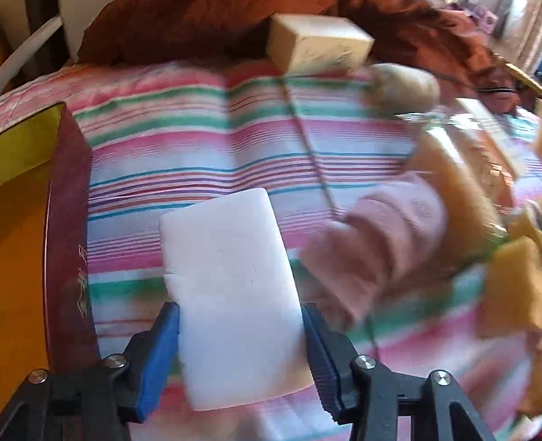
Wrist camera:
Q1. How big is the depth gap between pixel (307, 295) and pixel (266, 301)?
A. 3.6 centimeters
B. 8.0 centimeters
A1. A

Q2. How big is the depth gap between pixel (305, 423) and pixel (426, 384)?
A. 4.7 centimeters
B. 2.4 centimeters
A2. A

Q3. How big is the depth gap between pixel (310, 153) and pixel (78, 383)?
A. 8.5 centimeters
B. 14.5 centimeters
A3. B

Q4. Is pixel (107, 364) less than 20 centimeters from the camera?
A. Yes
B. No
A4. A

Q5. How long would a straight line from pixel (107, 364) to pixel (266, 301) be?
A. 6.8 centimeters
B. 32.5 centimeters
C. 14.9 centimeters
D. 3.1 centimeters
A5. A

